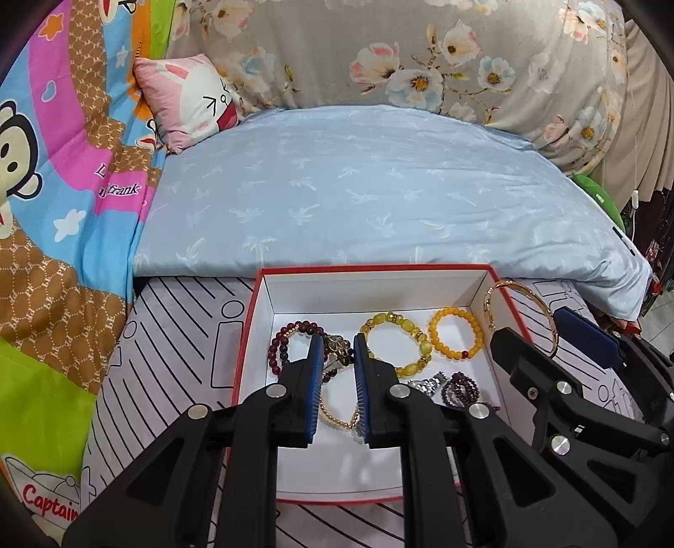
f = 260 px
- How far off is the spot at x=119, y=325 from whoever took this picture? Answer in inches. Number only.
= 9.5
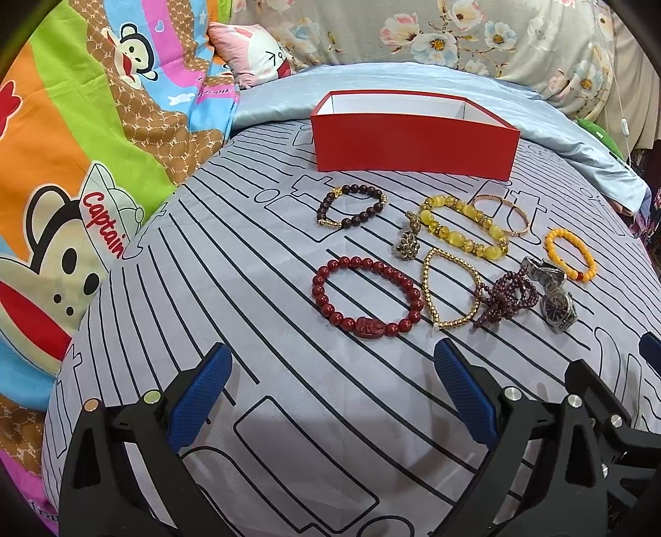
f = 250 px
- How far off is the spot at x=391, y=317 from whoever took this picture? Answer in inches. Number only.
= 5.6
